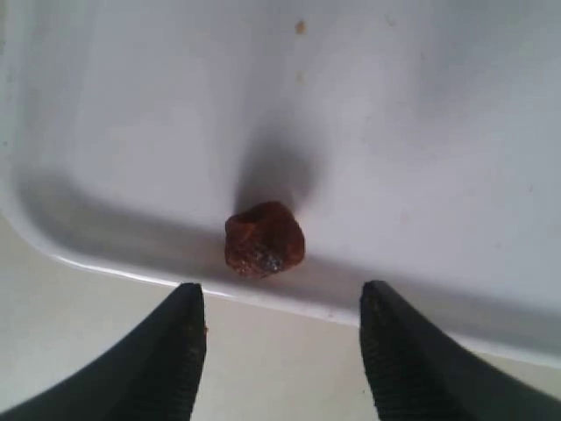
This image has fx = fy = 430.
<question>Is moving up or moving down in the wrist cam view what aims the gripper at the tray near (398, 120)?
A: down B: up</question>
<answer>B</answer>
<question>Do we move right or left to line up with the tray?
A: left B: right</question>
<answer>B</answer>
<question>how far do the fingers have to go forward to get to the tray
A: 0.3 in B: 0.8 in C: 1.5 in D: 0.5 in</question>
<answer>C</answer>
